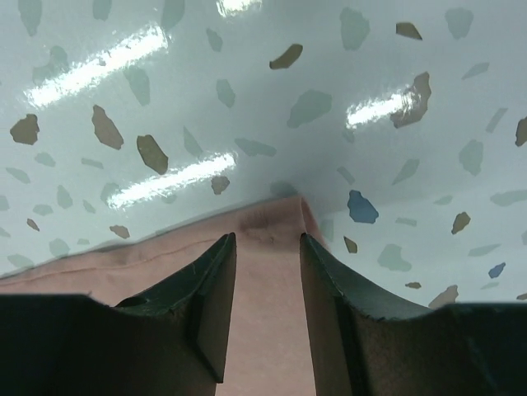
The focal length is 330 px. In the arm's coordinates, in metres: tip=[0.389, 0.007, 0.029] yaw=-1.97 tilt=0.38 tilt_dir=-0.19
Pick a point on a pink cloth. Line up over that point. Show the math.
Pink cloth: at (268, 351)
Where the gripper would land: (270, 222)
Gap right in the image ≈ -0.002 m
Gap up in the image ≈ -0.111 m
Image right, in the arm's axes = (cos(yaw), sin(yaw)) = (cos(-1.97), sin(-1.97)) = (-0.389, -0.921)
Image up, in the arm's axes = (-sin(yaw), cos(yaw)) = (0.921, -0.389)
Move = gap right × image right + gap up × image up = -0.002 × (-0.389, -0.921) + (-0.111) × (0.921, -0.389) = (-0.101, 0.045) m
New position = tip + move = (0.389, 0.007) + (-0.101, 0.045) = (0.288, 0.052) m
Length of the move = √((-0.101)² + 0.045²) = 0.111 m
Lined up to begin with (within 0.02 m)? 0.111 ≥ 0.02, so no
